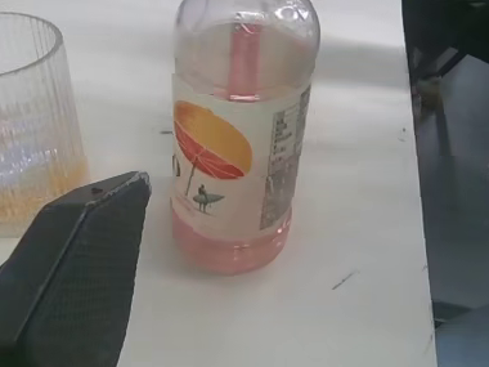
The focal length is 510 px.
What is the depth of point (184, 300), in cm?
23.5
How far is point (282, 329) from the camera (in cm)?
22.7
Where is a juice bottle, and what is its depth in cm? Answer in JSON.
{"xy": [247, 35], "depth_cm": 19.0}
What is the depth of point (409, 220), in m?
0.29
